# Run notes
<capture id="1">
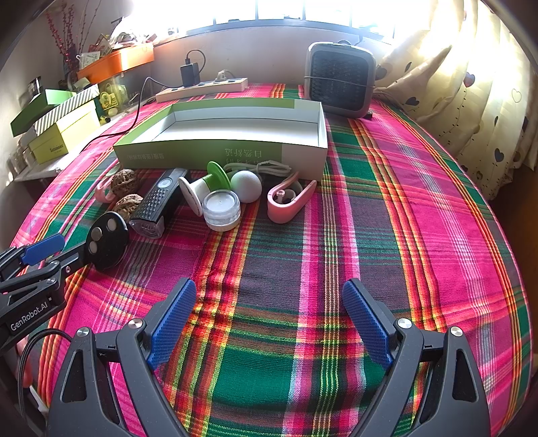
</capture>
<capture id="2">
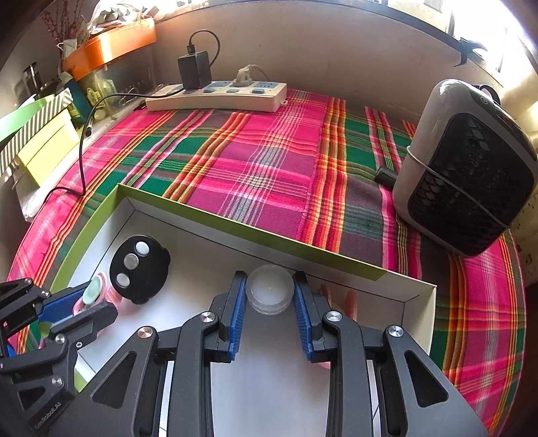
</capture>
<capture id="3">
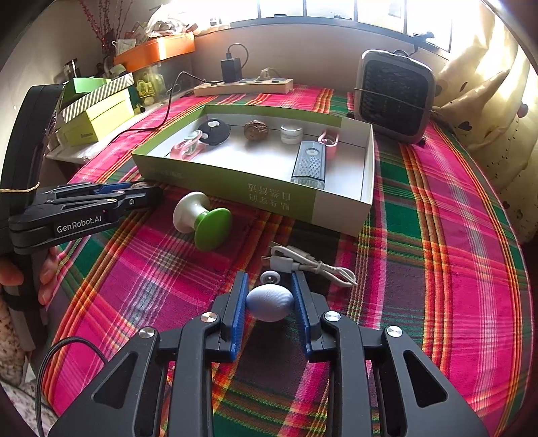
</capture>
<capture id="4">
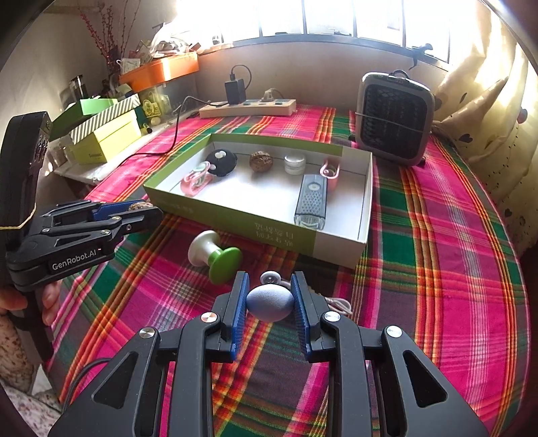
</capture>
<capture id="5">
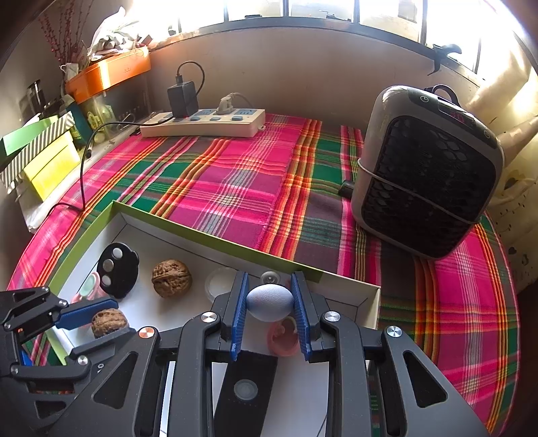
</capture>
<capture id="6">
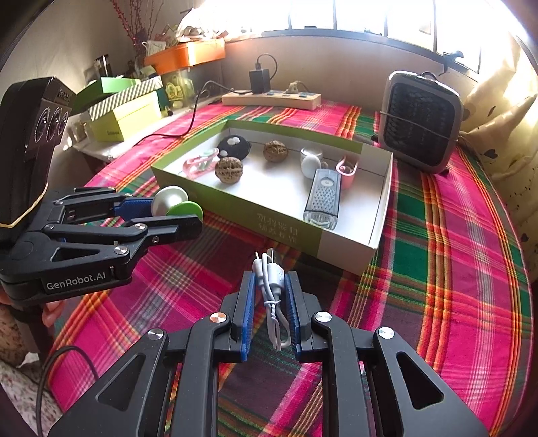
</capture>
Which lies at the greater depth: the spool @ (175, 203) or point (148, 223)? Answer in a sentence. Of the spool @ (175, 203) and point (148, 223), the camera is farther from the spool @ (175, 203).
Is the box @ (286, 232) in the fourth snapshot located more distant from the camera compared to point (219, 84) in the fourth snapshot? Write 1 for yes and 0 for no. 0
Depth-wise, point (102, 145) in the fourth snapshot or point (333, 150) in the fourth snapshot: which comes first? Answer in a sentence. Looking at point (102, 145) in the fourth snapshot and point (333, 150) in the fourth snapshot, what sits nearer the lens is point (333, 150) in the fourth snapshot.
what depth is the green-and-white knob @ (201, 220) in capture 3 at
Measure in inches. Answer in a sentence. The green-and-white knob @ (201, 220) in capture 3 sits 4.9 inches from the camera.
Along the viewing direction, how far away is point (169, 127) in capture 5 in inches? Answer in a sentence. The distance from the camera to point (169, 127) in capture 5 is 12.6 inches.
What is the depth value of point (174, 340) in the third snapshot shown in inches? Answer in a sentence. The distance between the lens and point (174, 340) in the third snapshot shown is 2.6 inches.
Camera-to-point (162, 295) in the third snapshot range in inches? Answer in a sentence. The distance between the lens and point (162, 295) in the third snapshot is 4.9 inches.
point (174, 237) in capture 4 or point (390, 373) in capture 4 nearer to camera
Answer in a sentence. Of point (174, 237) in capture 4 and point (390, 373) in capture 4, nearest the camera position is point (390, 373) in capture 4.
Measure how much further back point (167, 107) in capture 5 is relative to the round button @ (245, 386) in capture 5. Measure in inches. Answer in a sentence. The distance from the camera to point (167, 107) in capture 5 minus the distance to the round button @ (245, 386) in capture 5 comes out to 14.9 inches.
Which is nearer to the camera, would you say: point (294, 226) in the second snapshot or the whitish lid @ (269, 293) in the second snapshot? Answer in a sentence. In the depth comparison of point (294, 226) in the second snapshot and the whitish lid @ (269, 293) in the second snapshot, the closer one is the whitish lid @ (269, 293) in the second snapshot.
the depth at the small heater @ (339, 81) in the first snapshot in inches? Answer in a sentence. The distance between the camera and the small heater @ (339, 81) in the first snapshot comes out to 10.0 inches.
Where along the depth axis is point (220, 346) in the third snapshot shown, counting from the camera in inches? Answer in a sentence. Point (220, 346) in the third snapshot shown appears at a camera distance of 2.6 inches.
